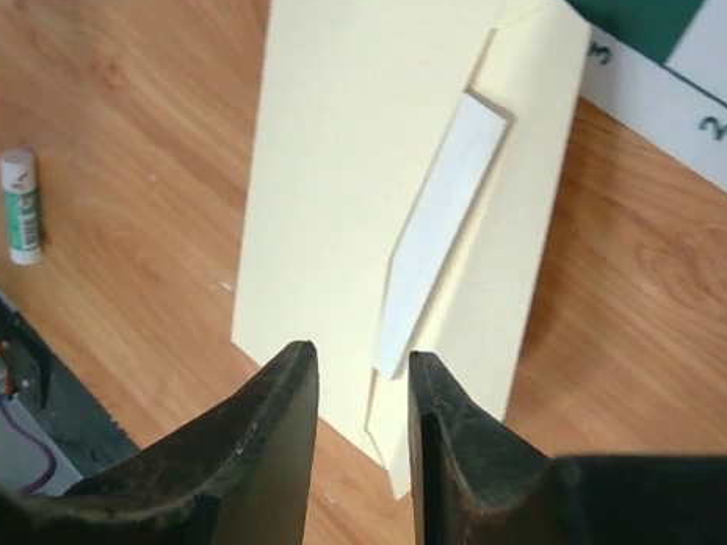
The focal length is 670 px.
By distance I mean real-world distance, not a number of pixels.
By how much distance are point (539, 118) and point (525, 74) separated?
14 mm

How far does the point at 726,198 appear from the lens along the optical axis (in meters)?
0.179

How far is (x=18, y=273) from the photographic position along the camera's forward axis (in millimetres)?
537

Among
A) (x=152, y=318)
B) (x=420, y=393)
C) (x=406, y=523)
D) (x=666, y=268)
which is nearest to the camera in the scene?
(x=420, y=393)

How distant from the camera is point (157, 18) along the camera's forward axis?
0.309 meters

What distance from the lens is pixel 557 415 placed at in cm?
24.3

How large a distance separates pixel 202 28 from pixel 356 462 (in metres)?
0.214

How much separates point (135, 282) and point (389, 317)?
0.203 metres

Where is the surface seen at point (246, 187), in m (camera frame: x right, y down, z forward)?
(-0.053, -0.039, 0.311)

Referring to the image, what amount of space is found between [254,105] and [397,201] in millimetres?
82

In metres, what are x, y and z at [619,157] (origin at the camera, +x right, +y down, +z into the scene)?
(0.075, -0.034, 0.194)

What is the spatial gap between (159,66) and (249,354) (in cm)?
15.0

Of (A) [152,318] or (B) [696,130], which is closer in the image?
(B) [696,130]

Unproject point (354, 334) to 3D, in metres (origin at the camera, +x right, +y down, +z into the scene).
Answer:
(-0.004, 0.027, 0.297)

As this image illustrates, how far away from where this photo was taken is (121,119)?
0.360 meters

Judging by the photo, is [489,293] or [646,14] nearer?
[646,14]

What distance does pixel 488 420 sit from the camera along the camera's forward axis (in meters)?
0.099

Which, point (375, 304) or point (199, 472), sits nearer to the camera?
point (199, 472)

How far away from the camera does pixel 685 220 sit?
0.188 m

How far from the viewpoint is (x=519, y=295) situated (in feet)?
0.678

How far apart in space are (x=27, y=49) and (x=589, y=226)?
34.7 centimetres

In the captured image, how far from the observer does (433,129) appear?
0.230 m

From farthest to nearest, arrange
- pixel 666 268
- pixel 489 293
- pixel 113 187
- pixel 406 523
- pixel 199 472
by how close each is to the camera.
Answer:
pixel 113 187, pixel 406 523, pixel 489 293, pixel 666 268, pixel 199 472
